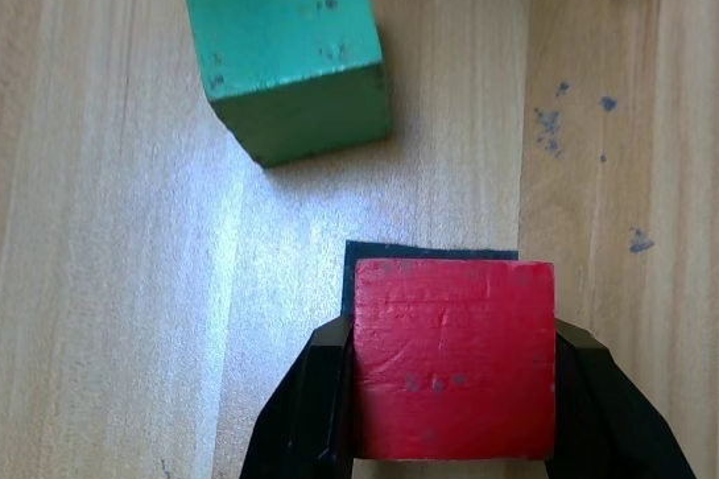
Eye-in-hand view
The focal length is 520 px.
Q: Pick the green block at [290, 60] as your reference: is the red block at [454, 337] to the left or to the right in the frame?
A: right
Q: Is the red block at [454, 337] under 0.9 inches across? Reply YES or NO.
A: NO
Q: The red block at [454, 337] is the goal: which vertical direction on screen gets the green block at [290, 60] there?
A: down
